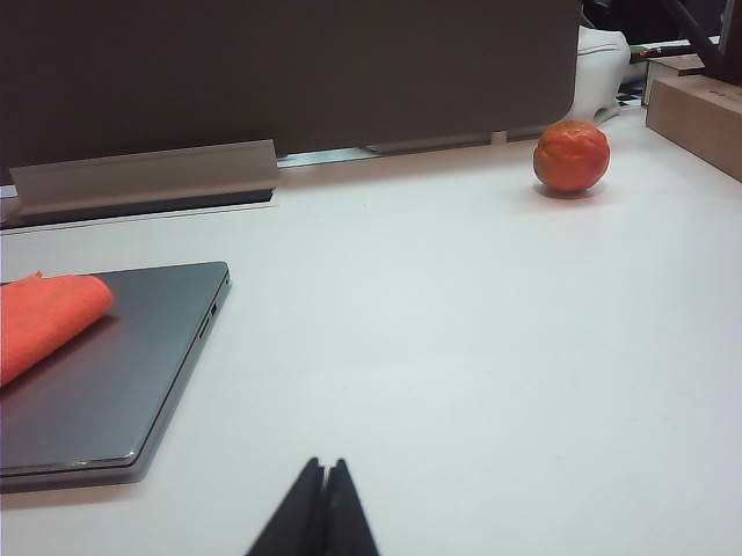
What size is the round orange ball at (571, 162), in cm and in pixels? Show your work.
Physical size ≈ 7.5 cm
Edge pixels: (571, 121), (571, 191)
Size in pixels = 191 - 121 = 70 px
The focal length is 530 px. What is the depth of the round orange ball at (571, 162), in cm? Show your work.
Distance from the camera = focal length · physical size / size in pixels = 530 · 7.5 / 70 = 56.8 cm
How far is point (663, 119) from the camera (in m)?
0.719
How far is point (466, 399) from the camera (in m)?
0.324
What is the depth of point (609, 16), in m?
0.972
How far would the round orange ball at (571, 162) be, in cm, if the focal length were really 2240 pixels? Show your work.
Distance from the camera = focal length · physical size / size in pixels = 2240 · 7.5 / 70 = 240.0 cm
